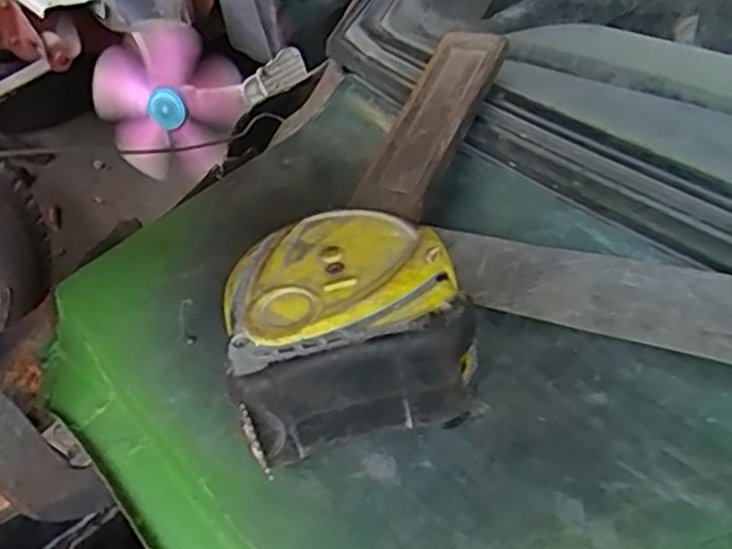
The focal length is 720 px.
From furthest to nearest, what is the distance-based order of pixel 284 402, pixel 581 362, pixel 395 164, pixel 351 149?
1. pixel 351 149
2. pixel 395 164
3. pixel 581 362
4. pixel 284 402

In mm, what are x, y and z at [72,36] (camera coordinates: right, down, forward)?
(-647, -524, 1583)

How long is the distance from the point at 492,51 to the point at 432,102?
3.1cm

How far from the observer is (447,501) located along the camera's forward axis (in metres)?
0.181

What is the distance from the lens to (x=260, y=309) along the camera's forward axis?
18.7 centimetres

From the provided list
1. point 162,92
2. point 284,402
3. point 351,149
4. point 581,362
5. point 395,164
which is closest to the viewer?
point 284,402

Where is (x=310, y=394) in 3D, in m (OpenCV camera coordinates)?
(-0.014, 0.029, 0.177)

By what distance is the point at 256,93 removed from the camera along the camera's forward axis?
1396 mm

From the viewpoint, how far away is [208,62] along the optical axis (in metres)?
1.372

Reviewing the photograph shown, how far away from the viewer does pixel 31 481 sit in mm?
259

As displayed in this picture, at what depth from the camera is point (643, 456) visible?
0.596 feet

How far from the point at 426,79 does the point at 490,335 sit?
0.115 meters

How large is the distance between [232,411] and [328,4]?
136.8cm

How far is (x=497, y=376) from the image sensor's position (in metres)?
0.208

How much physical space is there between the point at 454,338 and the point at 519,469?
1.56 inches

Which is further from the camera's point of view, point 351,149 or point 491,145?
point 351,149

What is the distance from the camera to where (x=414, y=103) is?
10.90 inches

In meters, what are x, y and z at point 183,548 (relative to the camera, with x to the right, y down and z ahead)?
(-0.055, 0.082, 0.214)

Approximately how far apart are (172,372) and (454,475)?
0.318 ft

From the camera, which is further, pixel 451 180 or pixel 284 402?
pixel 451 180

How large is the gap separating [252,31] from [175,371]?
1651 mm

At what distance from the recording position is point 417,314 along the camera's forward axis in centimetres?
17.9

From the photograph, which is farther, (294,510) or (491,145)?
(491,145)
